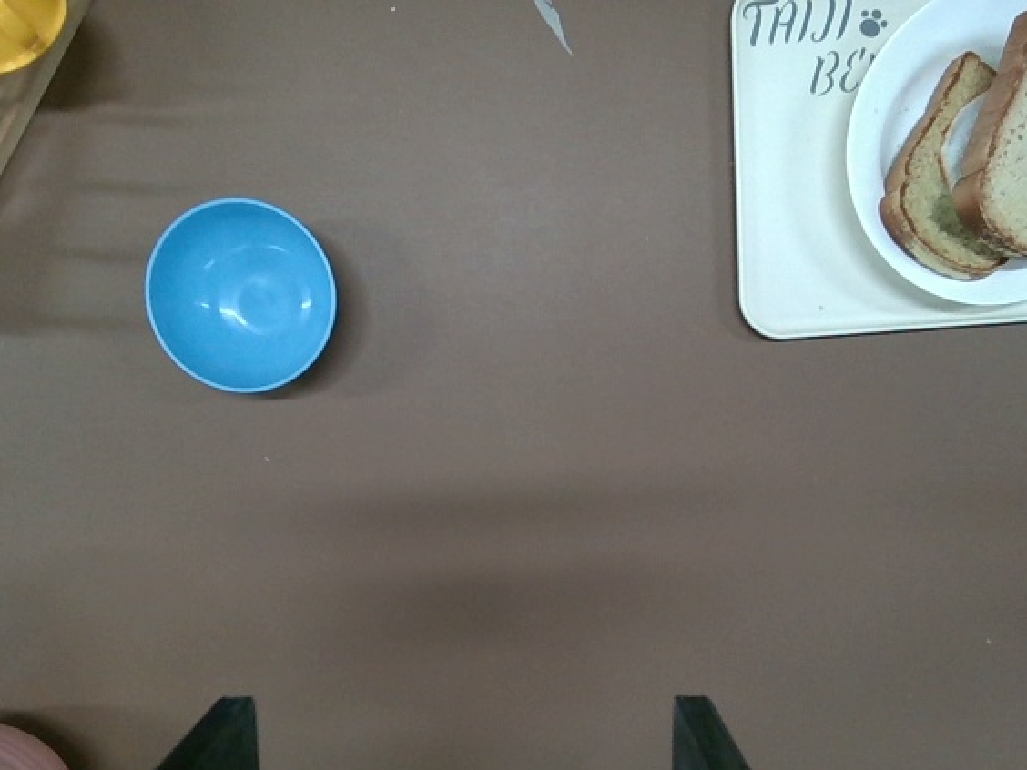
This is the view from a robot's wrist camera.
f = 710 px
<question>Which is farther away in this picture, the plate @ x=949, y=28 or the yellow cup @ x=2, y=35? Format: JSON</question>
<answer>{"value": "plate"}</answer>
